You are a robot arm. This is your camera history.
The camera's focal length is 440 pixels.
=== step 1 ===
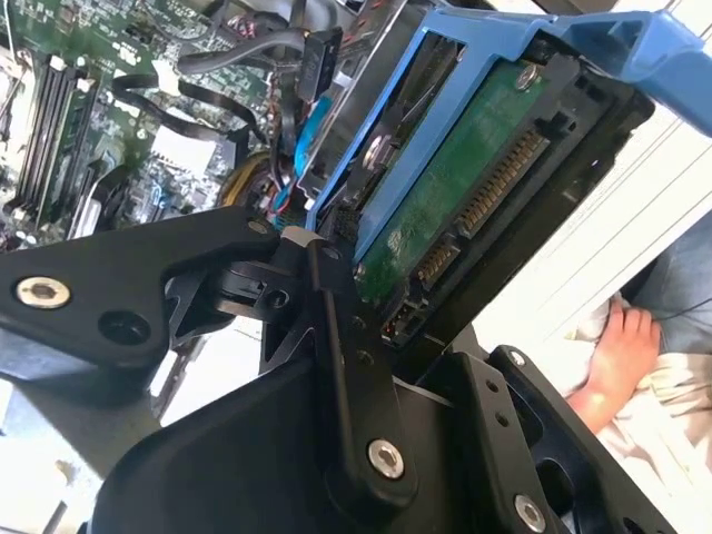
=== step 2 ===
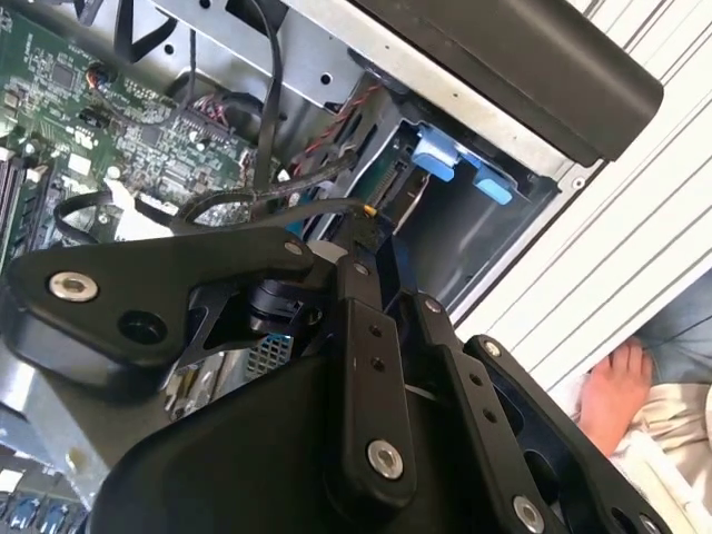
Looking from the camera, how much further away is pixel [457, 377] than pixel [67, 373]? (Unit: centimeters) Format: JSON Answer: {"answer_cm": 3}
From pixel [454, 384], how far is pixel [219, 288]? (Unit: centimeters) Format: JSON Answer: {"answer_cm": 5}
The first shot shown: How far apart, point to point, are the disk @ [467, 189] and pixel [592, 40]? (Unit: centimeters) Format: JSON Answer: {"answer_cm": 4}
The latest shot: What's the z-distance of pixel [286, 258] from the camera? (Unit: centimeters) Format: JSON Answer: {"answer_cm": 11}
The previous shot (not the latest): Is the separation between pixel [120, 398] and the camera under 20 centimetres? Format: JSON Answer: {"answer": true}
